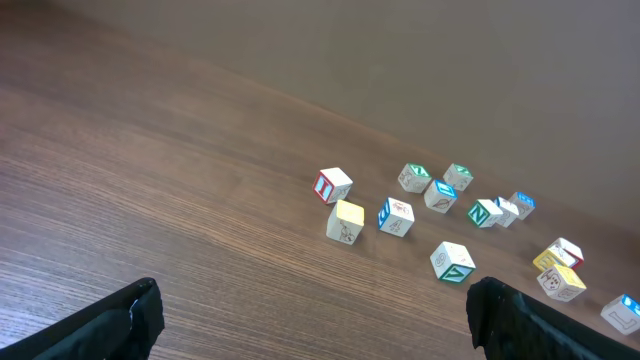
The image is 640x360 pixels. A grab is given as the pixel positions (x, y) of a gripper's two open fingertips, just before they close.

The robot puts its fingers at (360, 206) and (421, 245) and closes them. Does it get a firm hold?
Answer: Yes

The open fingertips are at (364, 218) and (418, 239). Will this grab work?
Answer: Yes

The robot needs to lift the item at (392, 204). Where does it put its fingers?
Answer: [[361, 211], [417, 225]]

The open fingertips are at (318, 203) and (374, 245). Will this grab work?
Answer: Yes

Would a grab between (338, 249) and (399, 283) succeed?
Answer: No

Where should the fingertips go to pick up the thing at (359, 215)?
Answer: [[318, 220], [363, 234]]

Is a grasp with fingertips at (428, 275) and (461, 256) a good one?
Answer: Yes

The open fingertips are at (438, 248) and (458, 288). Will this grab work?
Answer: Yes

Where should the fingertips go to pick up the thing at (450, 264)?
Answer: [[413, 250], [481, 281]]

